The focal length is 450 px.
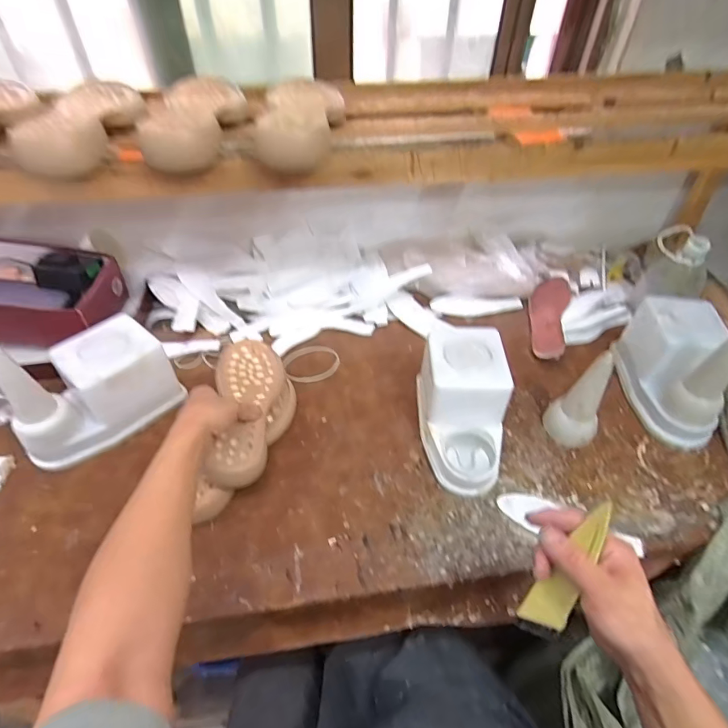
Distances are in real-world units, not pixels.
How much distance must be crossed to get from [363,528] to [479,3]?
84.5cm

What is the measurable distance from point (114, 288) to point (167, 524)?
0.51 metres

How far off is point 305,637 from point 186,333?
0.50 m

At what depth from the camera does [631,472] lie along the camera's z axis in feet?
1.95

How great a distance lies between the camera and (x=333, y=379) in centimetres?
70.1

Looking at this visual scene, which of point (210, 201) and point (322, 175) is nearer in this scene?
point (322, 175)

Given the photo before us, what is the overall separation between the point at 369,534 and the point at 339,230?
549mm

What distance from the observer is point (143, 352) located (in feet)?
1.93

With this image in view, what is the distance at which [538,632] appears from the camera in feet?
1.26

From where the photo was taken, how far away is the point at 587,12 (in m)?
0.76

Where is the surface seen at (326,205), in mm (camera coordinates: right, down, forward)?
(-69, -291, 822)

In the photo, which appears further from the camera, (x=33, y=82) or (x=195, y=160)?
(x=33, y=82)

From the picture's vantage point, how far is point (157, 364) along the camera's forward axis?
23.97 inches

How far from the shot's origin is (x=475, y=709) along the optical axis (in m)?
0.53

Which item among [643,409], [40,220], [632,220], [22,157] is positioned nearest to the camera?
[22,157]

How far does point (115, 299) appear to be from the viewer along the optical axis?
0.75 metres

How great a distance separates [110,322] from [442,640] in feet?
2.07

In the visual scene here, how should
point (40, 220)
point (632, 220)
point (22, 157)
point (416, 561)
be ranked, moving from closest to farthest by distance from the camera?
point (22, 157)
point (416, 561)
point (40, 220)
point (632, 220)

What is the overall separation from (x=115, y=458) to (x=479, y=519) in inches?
19.83

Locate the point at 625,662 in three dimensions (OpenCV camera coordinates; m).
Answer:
(0.202, 0.230, 0.346)

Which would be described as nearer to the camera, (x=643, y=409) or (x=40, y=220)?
(x=643, y=409)

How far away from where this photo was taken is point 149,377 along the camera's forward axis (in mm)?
604

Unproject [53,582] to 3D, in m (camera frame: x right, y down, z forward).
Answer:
(-0.341, 0.240, 0.493)
